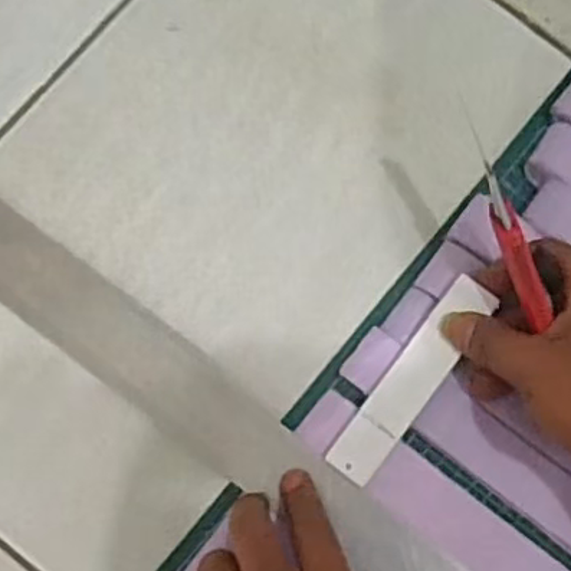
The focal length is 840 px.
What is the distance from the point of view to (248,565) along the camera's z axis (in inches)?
14.17

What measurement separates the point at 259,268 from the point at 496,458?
16.2 centimetres

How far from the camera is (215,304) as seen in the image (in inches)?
17.96

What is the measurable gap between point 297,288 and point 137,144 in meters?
0.118

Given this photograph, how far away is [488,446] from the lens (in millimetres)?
412

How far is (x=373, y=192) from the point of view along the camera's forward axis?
46.1cm

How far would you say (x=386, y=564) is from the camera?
1.323 feet

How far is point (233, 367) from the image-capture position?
447mm

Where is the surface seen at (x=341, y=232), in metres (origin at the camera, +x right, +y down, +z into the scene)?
(0.032, -0.028, 0.458)

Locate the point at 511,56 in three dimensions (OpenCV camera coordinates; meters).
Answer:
(0.127, -0.127, 0.469)

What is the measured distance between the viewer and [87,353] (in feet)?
1.471

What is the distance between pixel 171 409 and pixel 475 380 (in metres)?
0.155

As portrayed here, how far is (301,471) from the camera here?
0.417 metres

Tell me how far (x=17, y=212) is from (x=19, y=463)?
0.434ft

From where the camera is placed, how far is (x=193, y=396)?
1.426 ft

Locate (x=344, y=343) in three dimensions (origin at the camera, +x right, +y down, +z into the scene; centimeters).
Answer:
(3.2, 3.1, 44.3)

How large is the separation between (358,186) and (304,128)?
4.4 centimetres

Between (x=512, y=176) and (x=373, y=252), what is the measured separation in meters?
0.086
